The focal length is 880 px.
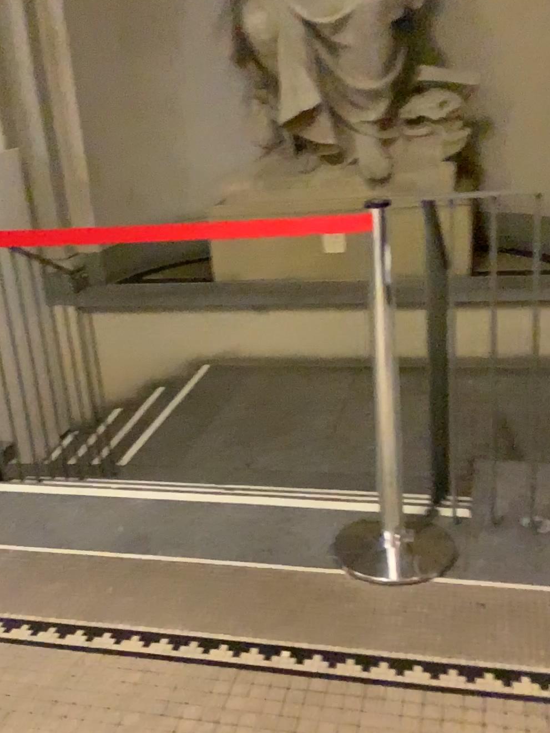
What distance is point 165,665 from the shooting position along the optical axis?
2.17m

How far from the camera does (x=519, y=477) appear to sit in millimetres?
2803

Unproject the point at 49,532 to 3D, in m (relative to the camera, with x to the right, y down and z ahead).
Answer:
(-0.74, 0.54, 2.85)

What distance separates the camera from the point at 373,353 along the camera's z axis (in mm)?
2408

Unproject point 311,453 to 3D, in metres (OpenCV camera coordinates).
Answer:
(0.18, 0.42, 4.33)

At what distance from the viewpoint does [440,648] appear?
2.14m

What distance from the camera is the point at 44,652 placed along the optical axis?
7.40ft

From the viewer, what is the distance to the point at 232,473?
13.6 ft

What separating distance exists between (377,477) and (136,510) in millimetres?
853

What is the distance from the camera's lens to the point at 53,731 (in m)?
1.98

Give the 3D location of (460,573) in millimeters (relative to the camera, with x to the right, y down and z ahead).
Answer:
(510, 568, 2442)

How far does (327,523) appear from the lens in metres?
2.79

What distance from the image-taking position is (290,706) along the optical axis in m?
2.00
